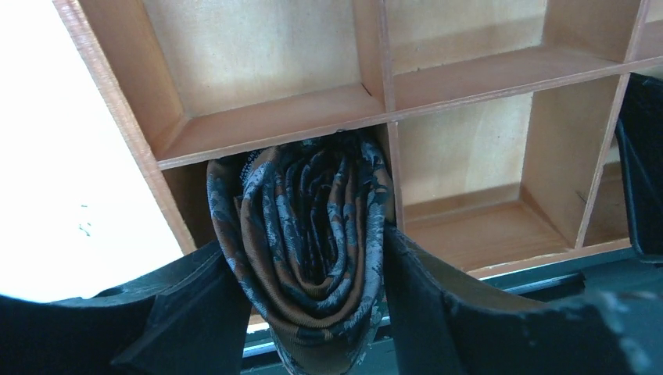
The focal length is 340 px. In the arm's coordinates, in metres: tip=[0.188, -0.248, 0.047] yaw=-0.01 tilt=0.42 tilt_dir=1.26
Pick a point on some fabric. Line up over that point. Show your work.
Fabric: at (300, 195)
Going straight down, the gripper lands at: (317, 230)
Gap right in the picture ≈ -0.007 m
Gap up in the picture ≈ 0.026 m
Picture right, in the arm's axes = (cos(yaw), sin(yaw)) = (cos(-0.01), sin(-0.01)) = (1.000, -0.010)
Picture up, in the arm's axes = (-sin(yaw), cos(yaw)) = (0.010, 1.000)
Move = gap right × picture right + gap up × picture up = -0.007 × (1.000, -0.010) + 0.026 × (0.010, 1.000) = (-0.007, 0.026) m
Goal = tip + move = (0.188, -0.248) + (-0.007, 0.026) = (0.181, -0.222) m
Length of the move = √((-0.007)² + 0.026²) = 0.027 m
Lined up already (within 0.02 m)? 0.027 ≥ 0.02, so no
